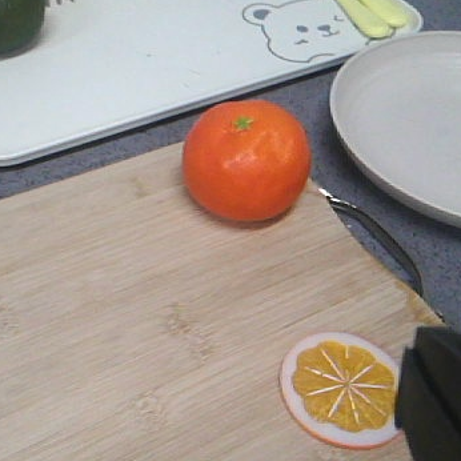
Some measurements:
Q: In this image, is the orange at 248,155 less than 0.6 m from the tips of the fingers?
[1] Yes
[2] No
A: 1
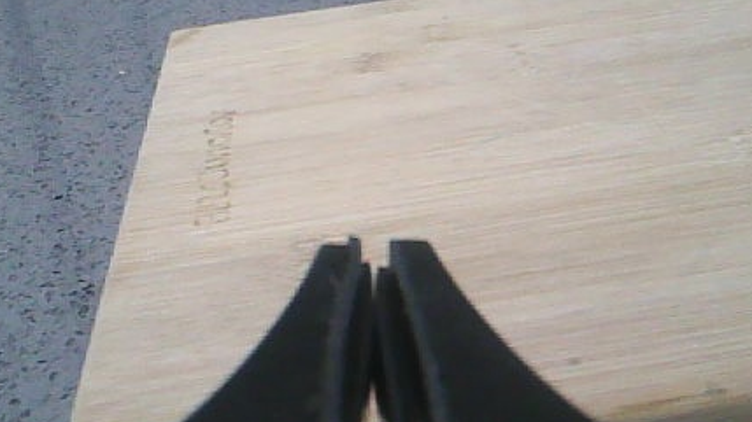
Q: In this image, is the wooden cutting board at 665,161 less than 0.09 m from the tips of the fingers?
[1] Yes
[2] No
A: 2
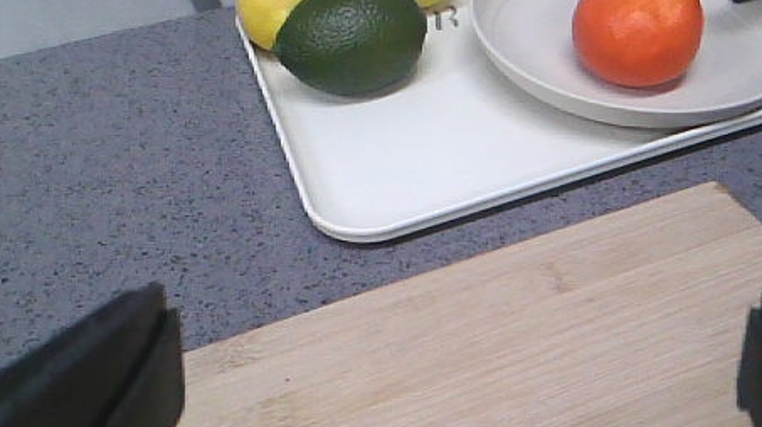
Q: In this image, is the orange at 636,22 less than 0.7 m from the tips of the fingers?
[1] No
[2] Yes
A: 2
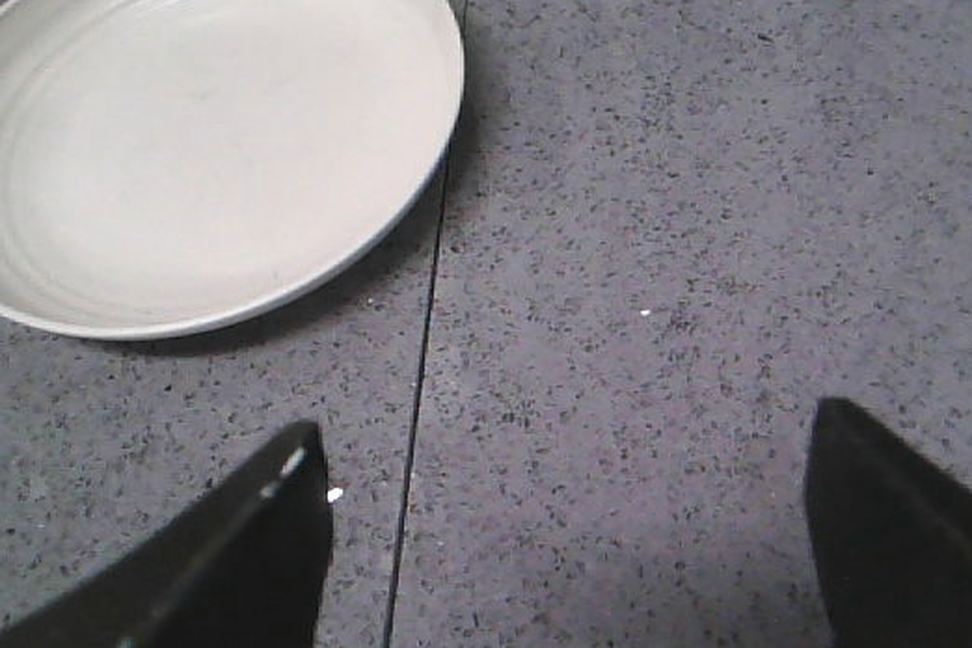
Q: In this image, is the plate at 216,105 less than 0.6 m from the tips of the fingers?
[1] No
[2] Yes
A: 2
